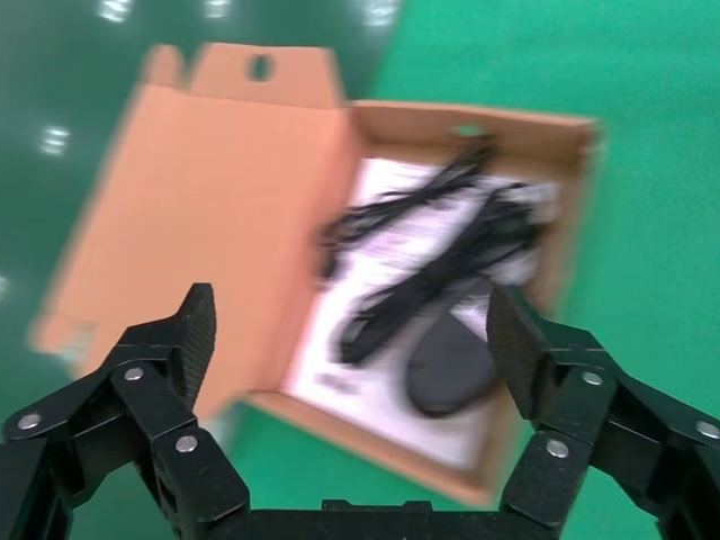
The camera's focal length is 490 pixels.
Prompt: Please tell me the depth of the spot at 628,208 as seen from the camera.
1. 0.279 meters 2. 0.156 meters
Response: 1. 0.279 meters

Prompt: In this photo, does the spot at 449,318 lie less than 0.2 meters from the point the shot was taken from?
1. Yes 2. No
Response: 2. No

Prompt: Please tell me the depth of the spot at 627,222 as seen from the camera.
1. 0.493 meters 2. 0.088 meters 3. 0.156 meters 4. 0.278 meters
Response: 4. 0.278 meters

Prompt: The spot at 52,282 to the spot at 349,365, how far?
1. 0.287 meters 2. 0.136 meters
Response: 1. 0.287 meters

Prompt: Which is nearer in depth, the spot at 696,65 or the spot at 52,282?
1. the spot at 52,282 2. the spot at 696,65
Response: 2. the spot at 696,65

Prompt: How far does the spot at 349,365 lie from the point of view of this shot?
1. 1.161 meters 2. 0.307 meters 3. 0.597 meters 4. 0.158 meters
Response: 2. 0.307 meters

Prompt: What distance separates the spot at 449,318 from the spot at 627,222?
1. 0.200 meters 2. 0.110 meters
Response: 2. 0.110 meters

